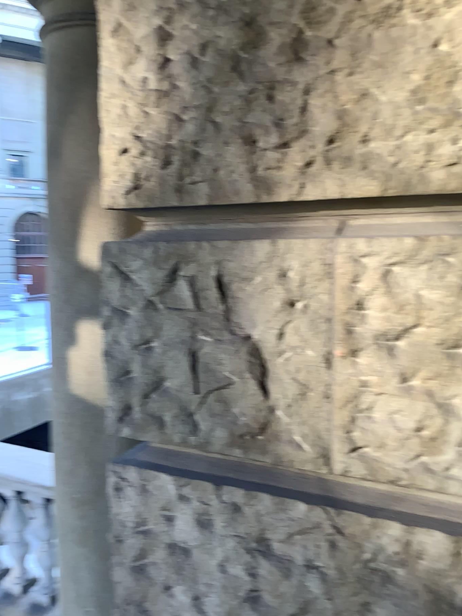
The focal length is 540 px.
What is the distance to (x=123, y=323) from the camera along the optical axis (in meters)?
1.19

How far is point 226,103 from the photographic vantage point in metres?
1.04

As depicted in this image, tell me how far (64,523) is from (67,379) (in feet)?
1.63

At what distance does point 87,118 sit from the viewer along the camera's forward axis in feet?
5.49

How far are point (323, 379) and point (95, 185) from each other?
1031 mm

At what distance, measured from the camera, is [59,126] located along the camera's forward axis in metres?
1.72

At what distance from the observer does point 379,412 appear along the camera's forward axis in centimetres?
97

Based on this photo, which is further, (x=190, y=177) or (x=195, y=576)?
(x=195, y=576)

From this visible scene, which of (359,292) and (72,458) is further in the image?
(72,458)

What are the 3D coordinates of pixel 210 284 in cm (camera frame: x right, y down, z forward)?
(-4, -5, 110)

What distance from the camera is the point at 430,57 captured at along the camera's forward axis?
2.88 ft

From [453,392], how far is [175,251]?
594 millimetres

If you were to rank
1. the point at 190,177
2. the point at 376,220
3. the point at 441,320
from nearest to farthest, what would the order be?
the point at 441,320 < the point at 376,220 < the point at 190,177

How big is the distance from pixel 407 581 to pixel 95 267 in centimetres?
120

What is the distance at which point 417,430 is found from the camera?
94cm

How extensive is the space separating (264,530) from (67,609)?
1.17 metres

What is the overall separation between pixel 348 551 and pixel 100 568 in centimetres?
113

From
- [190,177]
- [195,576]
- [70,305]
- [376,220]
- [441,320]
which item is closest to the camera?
[441,320]

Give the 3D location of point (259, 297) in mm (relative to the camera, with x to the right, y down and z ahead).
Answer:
(55, -20, 1045)

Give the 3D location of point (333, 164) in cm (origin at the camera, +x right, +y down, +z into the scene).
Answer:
(18, -26, 97)

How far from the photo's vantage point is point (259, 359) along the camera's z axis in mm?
1067

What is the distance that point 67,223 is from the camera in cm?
175

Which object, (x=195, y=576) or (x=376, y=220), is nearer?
(x=376, y=220)
